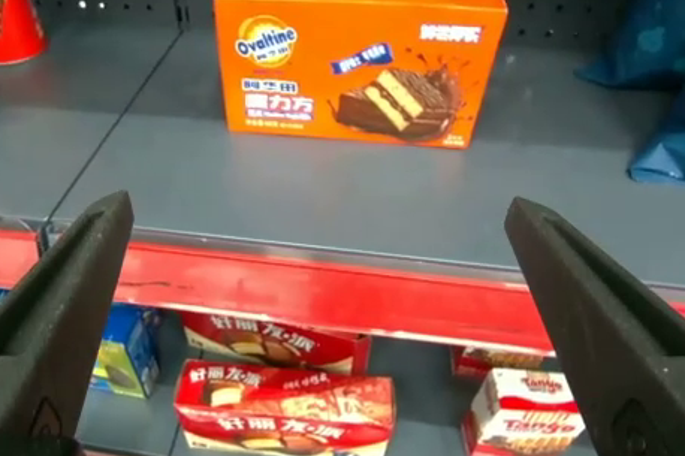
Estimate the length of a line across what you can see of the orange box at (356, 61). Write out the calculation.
True span ~ 18.6 cm
Edge pixels: (219, 56), (491, 66)
Span in the image = sqrt((491 - 219)**2 + (66 - 56)**2) = 272 px
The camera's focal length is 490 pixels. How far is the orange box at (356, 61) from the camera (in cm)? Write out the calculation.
Distance from the camera = focal length * true span / span in the image = 490 * 18.6 / 272 = 33.5 cm
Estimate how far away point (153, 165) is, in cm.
34.8
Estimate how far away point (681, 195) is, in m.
0.332
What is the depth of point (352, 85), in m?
0.348
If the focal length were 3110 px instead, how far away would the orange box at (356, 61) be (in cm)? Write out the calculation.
Distance from the camera = focal length * true span / span in the image = 3110 * 18.6 / 272 = 212.7 cm
